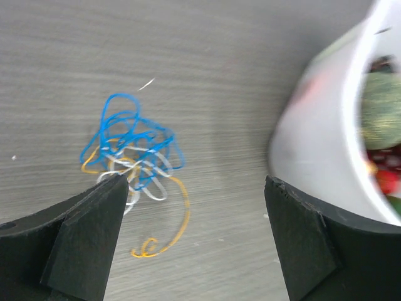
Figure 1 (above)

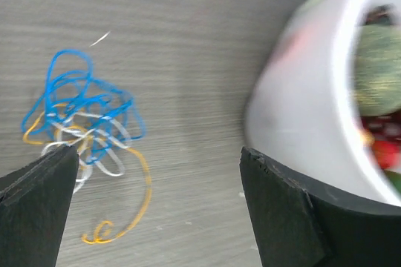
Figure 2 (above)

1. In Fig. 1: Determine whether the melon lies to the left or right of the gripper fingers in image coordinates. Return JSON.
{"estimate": "right"}
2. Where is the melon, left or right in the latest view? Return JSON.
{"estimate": "right"}
